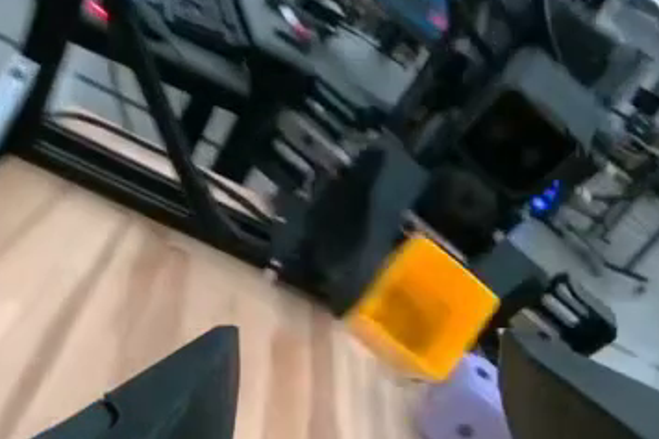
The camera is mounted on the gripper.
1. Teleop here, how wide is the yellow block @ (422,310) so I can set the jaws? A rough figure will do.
34 millimetres.
